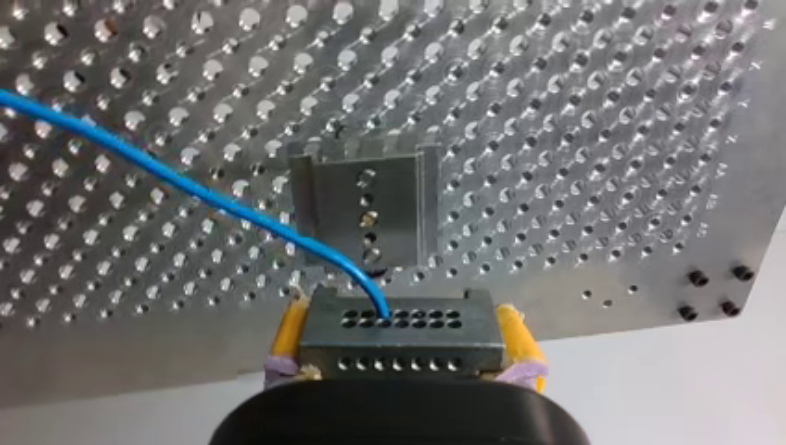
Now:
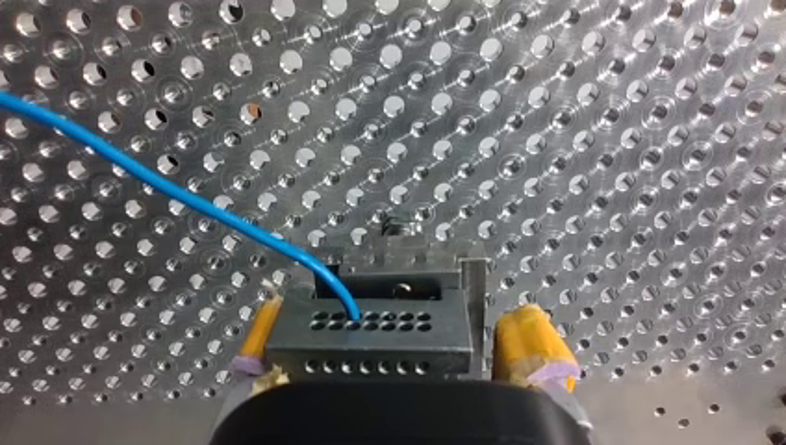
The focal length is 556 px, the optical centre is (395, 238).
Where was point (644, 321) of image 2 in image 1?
[572, 214]
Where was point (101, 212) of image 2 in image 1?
[53, 130]
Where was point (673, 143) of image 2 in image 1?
[598, 46]
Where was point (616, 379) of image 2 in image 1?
[549, 267]
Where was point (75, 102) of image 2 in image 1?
[21, 16]
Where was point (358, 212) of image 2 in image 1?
[313, 121]
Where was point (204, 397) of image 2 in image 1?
[173, 309]
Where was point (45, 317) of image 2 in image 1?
[6, 240]
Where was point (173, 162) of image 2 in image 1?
[127, 75]
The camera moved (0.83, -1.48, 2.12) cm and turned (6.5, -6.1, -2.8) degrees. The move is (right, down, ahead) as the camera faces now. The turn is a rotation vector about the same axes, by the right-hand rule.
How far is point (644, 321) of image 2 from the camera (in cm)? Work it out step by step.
In image 1: (572, 214)
Lens distortion: small
Without the rotation = (572, 214) rotated by (-6.5, 6.1, 2.8) degrees = (640, 288)
Disparity in y = 288 - 321 = -33 px
Pixels from centre = 288 - 238 = 50 px
Depth = (focal length * move down - pixels from centre * move ahead) / disparity = (556 * (-1.48) - 50 * 2.12) / (-33) = (-822.88 - 106) / (-33) = -928.88 / (-33) = 28.1 cm
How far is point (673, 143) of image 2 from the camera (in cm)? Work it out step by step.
In image 1: (598, 46)
Lens distortion: small
Without the rotation = (598, 46) rotated by (-6.5, 6.1, 2.8) degrees = (668, 119)
Disparity in y = 119 - 143 = -24 px
Pixels from centre = 119 - 238 = -119 px
Depth = (focal length * move down - pixels from centre * move ahead) / disparity = (556 * (-1.48) - (-119) * 2.12) / (-24) = (-822.88 - (-252.28)) / (-24) = -570.6 / (-24) = 23.8 cm
